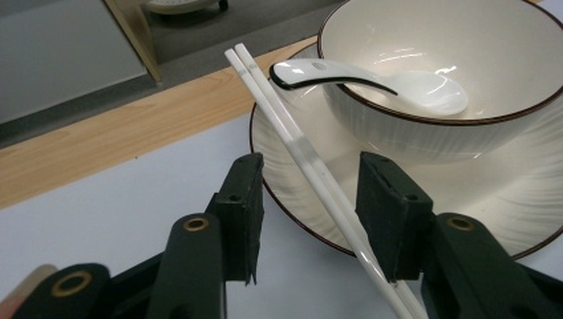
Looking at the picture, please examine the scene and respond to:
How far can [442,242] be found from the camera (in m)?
0.064

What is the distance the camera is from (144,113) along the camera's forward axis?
0.277m

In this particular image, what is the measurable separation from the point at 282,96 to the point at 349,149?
5.8cm

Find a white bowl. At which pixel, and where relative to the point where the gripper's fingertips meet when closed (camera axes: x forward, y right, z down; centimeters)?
(425, 40), offset (6.4, 7.9, -8.1)

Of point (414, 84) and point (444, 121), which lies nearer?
point (444, 121)

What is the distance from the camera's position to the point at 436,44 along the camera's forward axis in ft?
0.580

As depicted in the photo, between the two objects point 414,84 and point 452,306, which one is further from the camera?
point 414,84

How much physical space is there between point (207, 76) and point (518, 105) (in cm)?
25.6

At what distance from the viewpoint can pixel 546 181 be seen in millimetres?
144

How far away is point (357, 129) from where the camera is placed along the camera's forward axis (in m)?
0.140

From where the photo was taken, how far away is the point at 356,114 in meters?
0.131

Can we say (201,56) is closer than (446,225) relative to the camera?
No

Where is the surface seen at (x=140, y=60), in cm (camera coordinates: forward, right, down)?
(121.7, -60.2, -42.1)

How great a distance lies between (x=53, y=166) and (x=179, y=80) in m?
1.188

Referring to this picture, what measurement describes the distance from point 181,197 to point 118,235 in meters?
0.044

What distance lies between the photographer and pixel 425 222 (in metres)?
0.072

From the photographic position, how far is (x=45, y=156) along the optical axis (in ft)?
0.856

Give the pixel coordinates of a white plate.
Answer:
(478, 200)

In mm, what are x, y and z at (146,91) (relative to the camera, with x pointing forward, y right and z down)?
(1284, -604, -307)

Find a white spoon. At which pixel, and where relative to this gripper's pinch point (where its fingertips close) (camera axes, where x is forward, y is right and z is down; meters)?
[371,83], offset (0.020, 0.032, -0.043)
